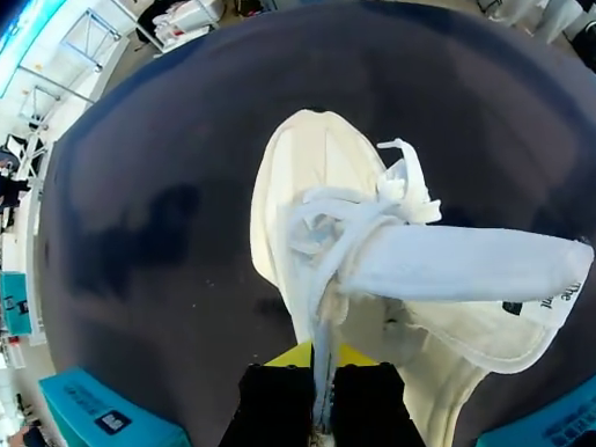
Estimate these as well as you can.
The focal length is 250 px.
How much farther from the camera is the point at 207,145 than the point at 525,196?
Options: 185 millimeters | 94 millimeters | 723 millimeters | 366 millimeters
94 millimeters
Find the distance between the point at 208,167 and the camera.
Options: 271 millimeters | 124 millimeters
271 millimeters
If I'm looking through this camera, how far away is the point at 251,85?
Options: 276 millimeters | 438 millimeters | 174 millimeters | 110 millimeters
276 millimeters
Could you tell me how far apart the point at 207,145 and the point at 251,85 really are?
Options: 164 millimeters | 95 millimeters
95 millimeters
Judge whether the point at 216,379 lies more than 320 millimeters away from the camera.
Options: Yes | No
No
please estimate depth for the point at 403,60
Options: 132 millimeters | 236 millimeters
236 millimeters
